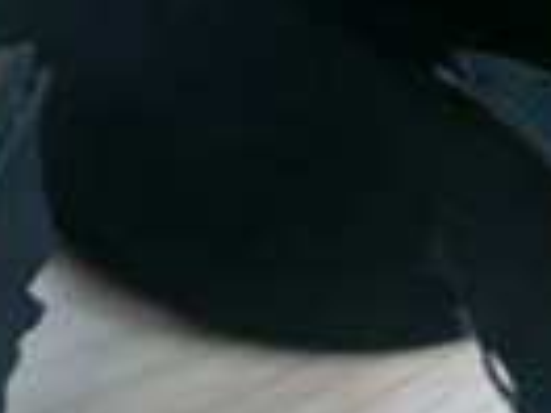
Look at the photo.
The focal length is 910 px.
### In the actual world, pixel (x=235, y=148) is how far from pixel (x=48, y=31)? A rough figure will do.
I'd say 47 millimeters.

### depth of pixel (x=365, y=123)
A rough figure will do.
Somewhere near 191 millimeters.

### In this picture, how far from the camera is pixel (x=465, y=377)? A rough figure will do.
Somewhere near 206 millimeters.

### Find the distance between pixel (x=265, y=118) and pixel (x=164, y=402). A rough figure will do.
62 millimeters or so.

